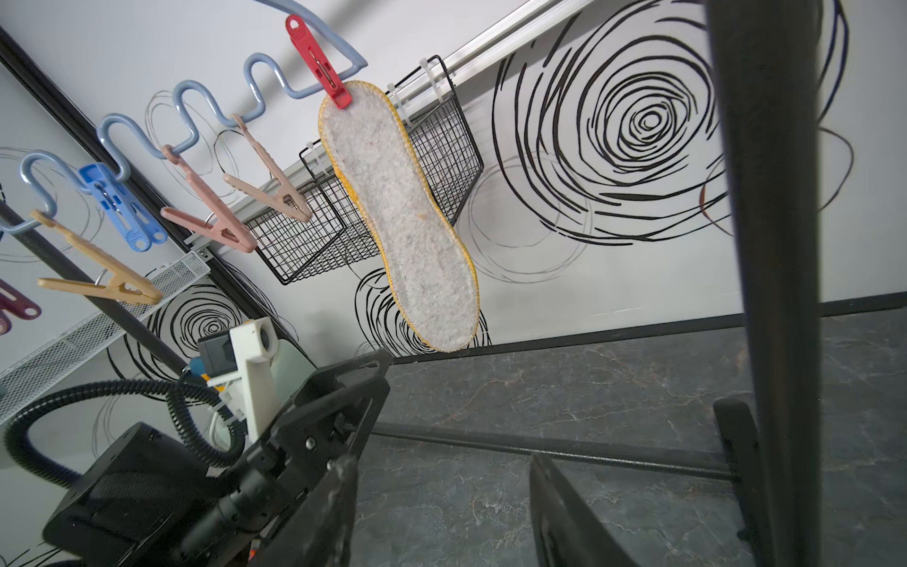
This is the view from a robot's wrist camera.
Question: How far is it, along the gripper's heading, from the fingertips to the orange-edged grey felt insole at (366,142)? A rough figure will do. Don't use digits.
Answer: nineteen centimetres

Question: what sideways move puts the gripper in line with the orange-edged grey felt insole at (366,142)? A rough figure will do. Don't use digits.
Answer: six centimetres to the left

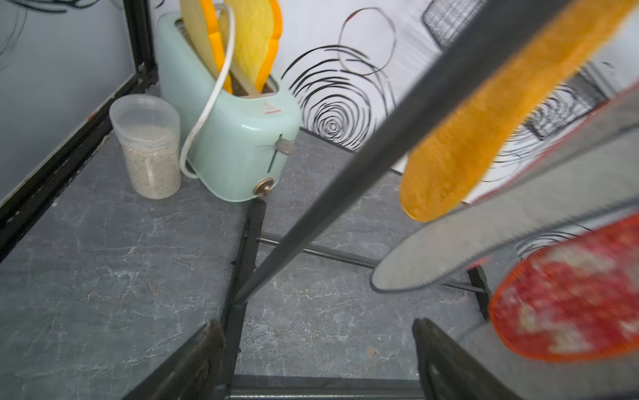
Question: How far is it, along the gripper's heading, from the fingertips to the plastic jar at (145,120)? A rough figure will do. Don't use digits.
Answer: twenty-one centimetres

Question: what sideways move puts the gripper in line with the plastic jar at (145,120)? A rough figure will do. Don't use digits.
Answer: twenty centimetres to the left

